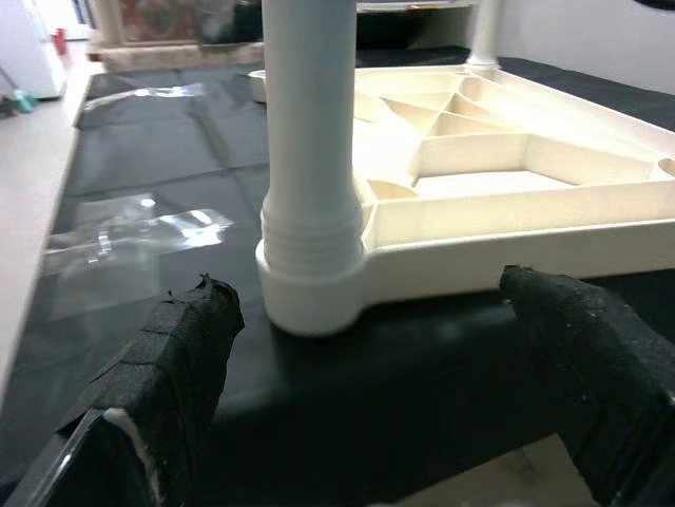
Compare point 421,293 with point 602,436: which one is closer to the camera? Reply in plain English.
It looks like point 602,436 is nearer.
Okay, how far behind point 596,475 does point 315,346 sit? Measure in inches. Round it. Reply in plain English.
6 inches behind.
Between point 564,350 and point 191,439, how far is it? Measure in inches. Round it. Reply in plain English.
About 3 inches.
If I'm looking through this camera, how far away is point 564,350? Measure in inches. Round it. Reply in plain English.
Roughly 3 inches.
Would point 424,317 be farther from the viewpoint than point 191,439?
yep
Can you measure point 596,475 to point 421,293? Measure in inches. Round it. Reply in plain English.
~7 inches
